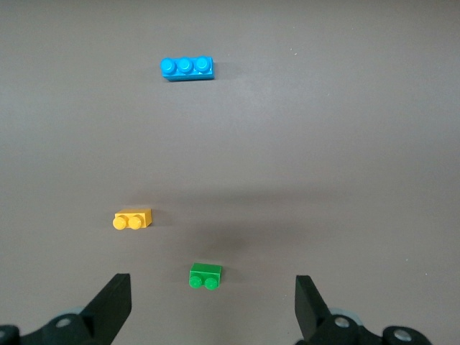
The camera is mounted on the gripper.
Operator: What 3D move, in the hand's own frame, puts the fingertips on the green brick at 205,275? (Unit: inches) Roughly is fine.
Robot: 2 in to the left; 7 in down; 15 in forward
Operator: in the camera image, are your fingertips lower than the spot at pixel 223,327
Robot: no
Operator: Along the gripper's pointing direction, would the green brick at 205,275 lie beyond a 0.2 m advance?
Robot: yes
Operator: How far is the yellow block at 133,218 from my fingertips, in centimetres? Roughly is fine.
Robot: roughly 43 cm
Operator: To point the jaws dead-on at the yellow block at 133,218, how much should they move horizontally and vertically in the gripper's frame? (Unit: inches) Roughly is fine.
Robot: 7 in to the left; 2 in down
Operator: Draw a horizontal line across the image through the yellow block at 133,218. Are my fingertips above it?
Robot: no
